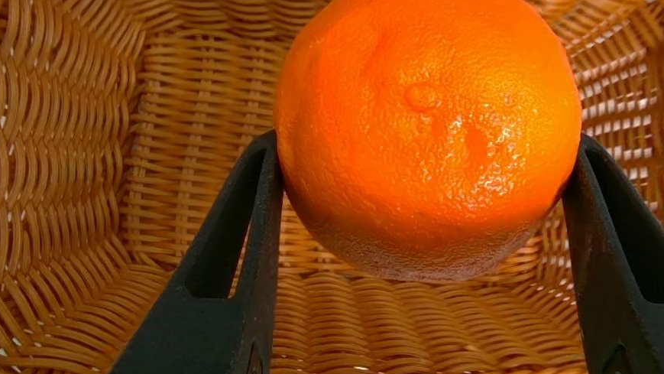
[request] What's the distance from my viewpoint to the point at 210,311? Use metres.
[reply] 0.081 m
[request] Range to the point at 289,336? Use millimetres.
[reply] 205 mm
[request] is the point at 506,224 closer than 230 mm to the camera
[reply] yes
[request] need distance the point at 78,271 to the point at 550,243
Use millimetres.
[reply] 232 mm
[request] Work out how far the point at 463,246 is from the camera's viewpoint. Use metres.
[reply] 0.100 m
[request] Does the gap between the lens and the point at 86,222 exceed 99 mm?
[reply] yes
